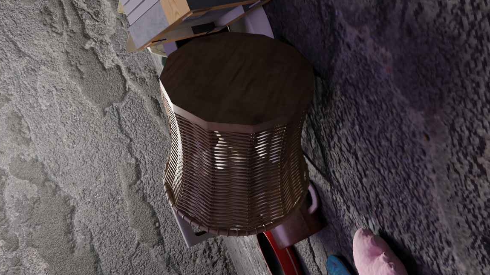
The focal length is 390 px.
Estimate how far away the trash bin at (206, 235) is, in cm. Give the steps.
Edge pixels: (164, 182), (274, 226)
Real size ≈ 25.2 cm
Size in the image = √((274 - 164)² + (226 - 182)²) = 118 px
Distance from the camera = focal length · real size / size in the image = 390 · 25.2 / 118 = 83.3 cm
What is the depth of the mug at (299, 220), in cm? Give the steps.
Edge pixels: (319, 197), (275, 246)
Real size ≈ 11.5 cm
Size in the image = √((319 - 275)² + (246 - 197)²) = 66 px
Distance from the camera = focal length · real size / size in the image = 390 · 11.5 / 66 = 68.0 cm
